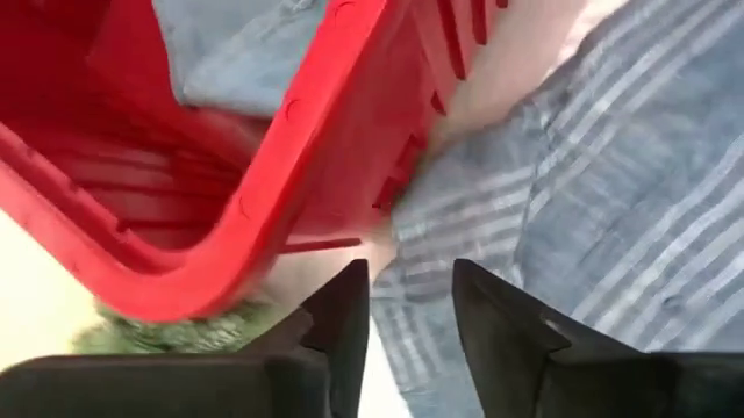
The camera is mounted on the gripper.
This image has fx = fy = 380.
- end effector lateral offset to the blue-grey striped cloth located at (585, 197): Right by 14.7 cm.
- remaining stroke from fingertips to the blue-grey striped cloth located at (585, 197): 17.2 cm.
